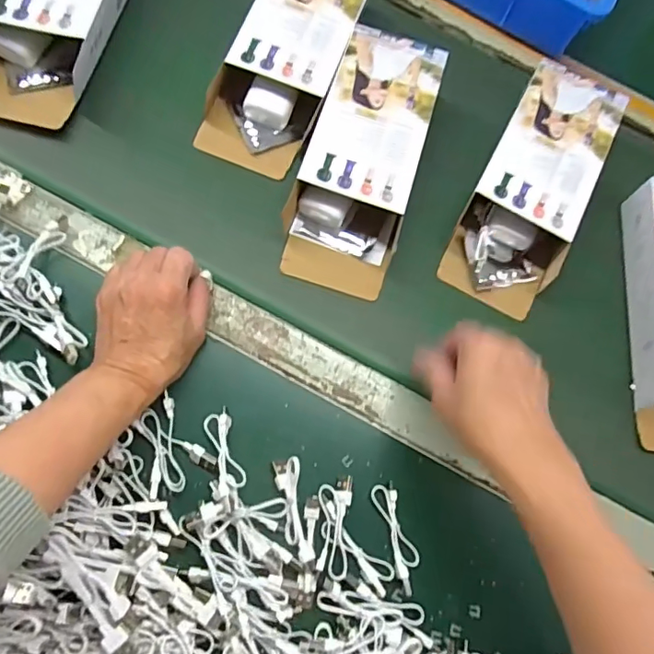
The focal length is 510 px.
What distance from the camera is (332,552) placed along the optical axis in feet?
1.238

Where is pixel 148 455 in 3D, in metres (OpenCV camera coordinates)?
(-0.134, 0.097, 0.384)

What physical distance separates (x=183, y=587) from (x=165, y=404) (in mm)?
128

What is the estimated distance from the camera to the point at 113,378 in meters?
0.358

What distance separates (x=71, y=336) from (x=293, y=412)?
18.1 cm

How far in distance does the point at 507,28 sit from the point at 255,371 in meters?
0.476

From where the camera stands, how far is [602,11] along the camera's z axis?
1.720 ft

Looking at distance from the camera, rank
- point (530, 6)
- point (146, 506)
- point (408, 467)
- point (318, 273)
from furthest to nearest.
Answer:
1. point (530, 6)
2. point (318, 273)
3. point (408, 467)
4. point (146, 506)

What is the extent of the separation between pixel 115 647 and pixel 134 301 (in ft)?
0.744

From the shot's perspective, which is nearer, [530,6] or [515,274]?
[515,274]

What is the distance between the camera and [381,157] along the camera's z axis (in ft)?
1.492

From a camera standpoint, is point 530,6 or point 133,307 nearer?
point 133,307

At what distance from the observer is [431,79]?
0.488 m

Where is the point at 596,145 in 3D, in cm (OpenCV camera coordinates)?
(25.9, -17.5, 49.1)

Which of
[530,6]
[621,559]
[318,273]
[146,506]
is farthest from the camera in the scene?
[530,6]

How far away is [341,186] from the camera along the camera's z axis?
17.45 inches

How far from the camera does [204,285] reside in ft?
1.409

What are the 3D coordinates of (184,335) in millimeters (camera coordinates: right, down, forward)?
(-108, 7, 387)

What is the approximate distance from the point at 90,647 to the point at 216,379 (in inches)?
7.68

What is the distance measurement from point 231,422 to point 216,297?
11.0 centimetres

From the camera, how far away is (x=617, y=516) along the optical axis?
434 millimetres

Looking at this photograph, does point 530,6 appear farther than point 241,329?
Yes

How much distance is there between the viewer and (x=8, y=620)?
0.317 metres
